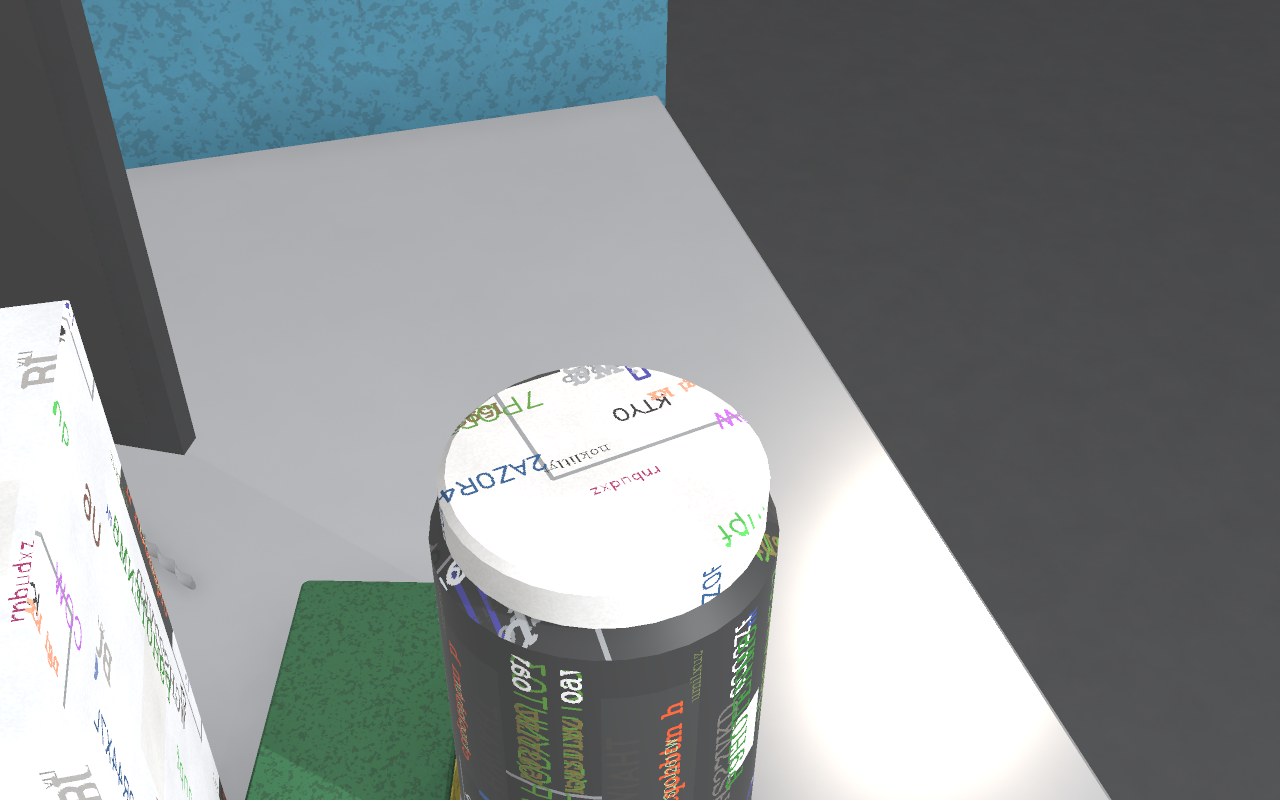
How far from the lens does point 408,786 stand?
1.373ft

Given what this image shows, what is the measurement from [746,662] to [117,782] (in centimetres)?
14.7

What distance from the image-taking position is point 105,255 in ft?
1.23

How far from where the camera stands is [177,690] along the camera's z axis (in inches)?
14.84

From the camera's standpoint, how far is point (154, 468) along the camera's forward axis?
0.56 m

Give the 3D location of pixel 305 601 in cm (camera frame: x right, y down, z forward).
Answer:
(-11.2, 6.8, 47.3)

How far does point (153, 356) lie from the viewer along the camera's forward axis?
39.7 cm

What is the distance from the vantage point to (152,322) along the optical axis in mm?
391

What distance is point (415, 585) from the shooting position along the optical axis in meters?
0.48

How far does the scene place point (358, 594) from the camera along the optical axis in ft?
1.56

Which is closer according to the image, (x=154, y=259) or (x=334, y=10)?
(x=154, y=259)

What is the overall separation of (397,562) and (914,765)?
20.0 cm

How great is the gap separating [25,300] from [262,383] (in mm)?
209

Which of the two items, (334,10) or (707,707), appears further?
(334,10)

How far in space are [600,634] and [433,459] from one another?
0.845 feet

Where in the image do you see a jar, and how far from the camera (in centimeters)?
[604, 589], 31.1 centimeters

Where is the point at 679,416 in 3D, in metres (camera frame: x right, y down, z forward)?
(0.010, 0.004, 0.354)

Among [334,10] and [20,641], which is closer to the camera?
[20,641]
